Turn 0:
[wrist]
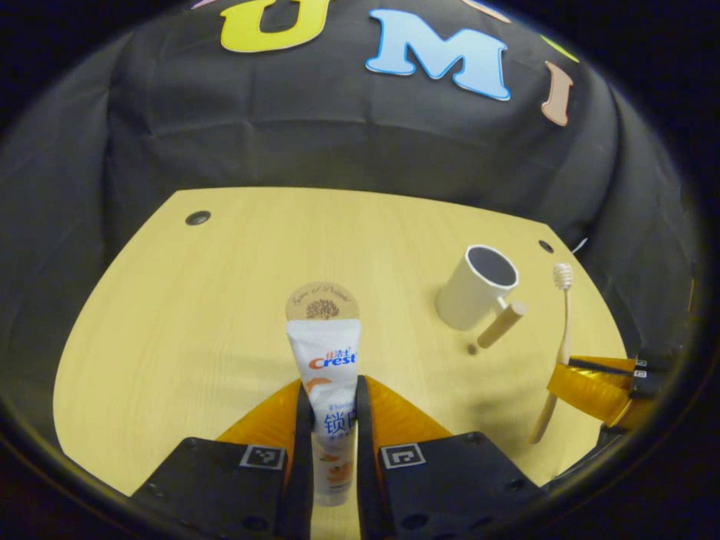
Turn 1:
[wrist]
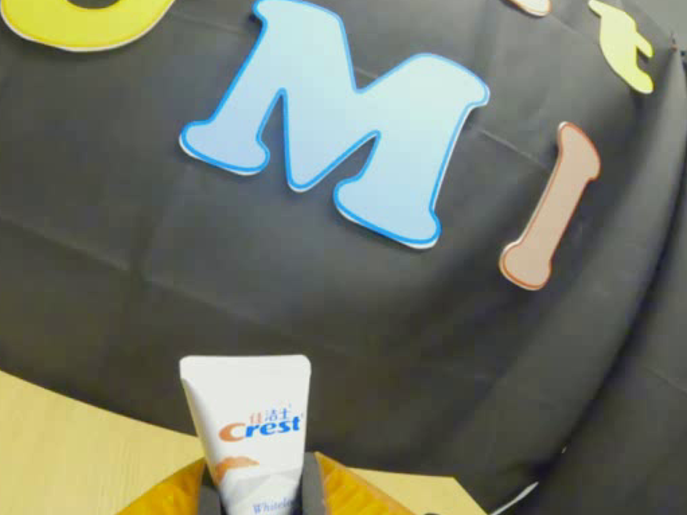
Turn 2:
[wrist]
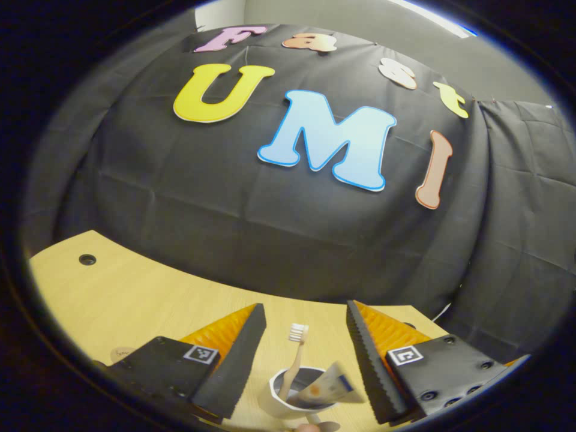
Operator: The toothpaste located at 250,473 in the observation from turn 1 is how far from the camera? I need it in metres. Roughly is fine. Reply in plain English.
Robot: 0.10 m.
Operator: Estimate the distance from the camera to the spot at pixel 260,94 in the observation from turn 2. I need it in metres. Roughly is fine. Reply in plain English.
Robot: The camera is 0.56 m from the spot at pixel 260,94 in the observation from turn 2.
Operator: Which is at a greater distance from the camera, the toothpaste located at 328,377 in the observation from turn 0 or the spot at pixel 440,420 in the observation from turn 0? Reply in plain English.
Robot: Probably the spot at pixel 440,420 in the observation from turn 0.
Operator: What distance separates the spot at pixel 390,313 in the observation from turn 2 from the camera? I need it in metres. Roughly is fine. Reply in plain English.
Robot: Looks like 0.49 m.
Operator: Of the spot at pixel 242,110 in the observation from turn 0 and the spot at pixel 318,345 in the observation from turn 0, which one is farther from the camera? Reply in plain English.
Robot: It's the spot at pixel 242,110 in the observation from turn 0.
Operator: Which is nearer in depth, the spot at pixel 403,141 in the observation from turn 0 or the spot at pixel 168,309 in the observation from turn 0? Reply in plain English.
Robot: The spot at pixel 168,309 in the observation from turn 0 is nearer.
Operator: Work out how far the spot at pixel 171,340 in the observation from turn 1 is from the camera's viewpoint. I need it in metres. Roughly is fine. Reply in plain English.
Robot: It's about 0.60 m away.
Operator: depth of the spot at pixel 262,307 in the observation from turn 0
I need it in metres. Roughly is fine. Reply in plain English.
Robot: Maybe 0.29 m.
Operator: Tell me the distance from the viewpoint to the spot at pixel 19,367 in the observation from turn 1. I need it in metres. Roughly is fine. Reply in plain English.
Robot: It's roughly 0.51 m from the lens.
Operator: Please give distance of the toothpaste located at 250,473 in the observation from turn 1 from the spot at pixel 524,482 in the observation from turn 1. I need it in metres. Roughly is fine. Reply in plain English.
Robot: Just about 1.14 m.
